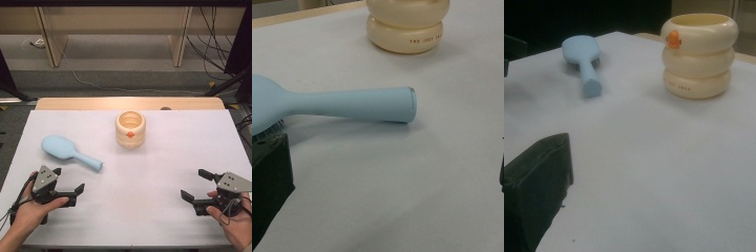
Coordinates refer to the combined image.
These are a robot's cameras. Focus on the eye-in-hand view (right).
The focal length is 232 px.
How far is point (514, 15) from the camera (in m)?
0.62
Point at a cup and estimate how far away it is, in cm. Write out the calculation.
Location: (698, 54)
Opposite edges: (662, 55), (733, 55)
Span in the image = 733 - 662 = 71 px
Real span ~ 9.7 cm
Distance = focal length * real span / span in the image = 232 * 9.7 / 71 = 31.7 cm
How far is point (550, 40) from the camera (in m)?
0.69
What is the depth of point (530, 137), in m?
0.28
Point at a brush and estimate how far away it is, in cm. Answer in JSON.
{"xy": [583, 61], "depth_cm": 40.6}
